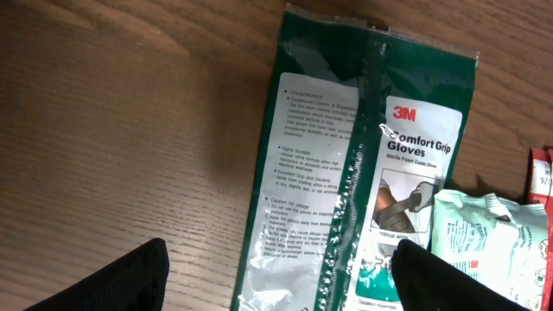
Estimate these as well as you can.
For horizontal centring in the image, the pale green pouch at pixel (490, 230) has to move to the left.
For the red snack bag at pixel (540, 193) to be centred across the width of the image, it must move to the left.
